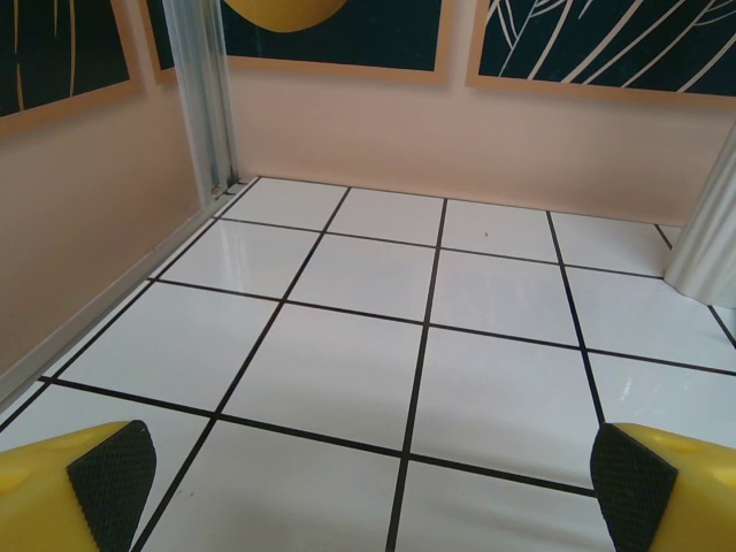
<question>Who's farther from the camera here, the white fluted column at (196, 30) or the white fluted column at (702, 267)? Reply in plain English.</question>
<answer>The white fluted column at (196, 30) is further away.</answer>
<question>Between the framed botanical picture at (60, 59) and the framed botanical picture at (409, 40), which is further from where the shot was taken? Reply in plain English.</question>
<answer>The framed botanical picture at (409, 40).</answer>
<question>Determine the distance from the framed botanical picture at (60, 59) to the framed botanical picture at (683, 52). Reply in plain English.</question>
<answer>It's about 49.1 cm.</answer>
